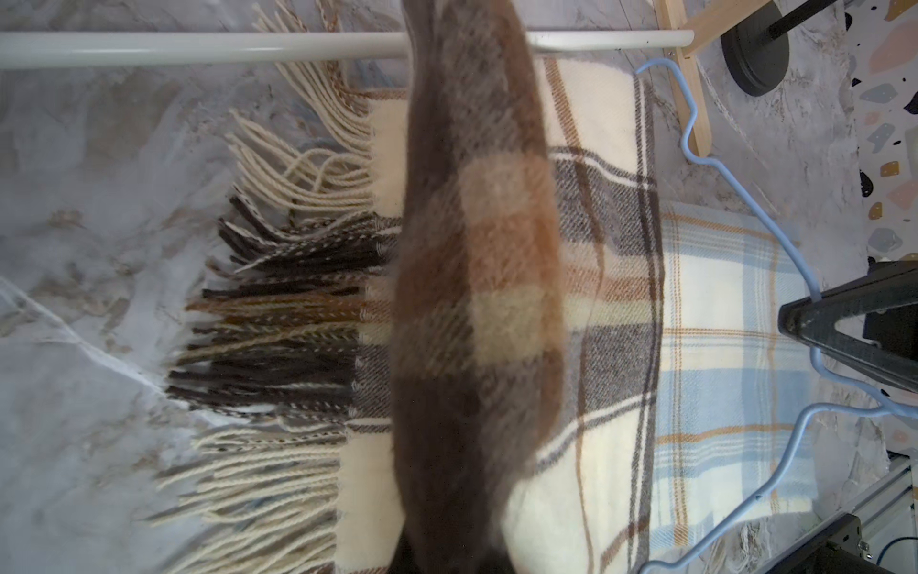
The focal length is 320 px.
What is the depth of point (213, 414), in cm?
17.8
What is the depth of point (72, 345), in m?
0.160
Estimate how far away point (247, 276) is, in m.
0.183
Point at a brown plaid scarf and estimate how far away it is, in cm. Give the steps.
Pixel: (288, 363)
Edges: (229, 280), (660, 305)
Size in the image = √((660 − 229)² + (305 − 280)²) = 432 px
Actual size ≈ 24.6 cm
Distance = focal length × actual size ÷ size in the image = 320 × 24.6 ÷ 432 = 18.2 cm
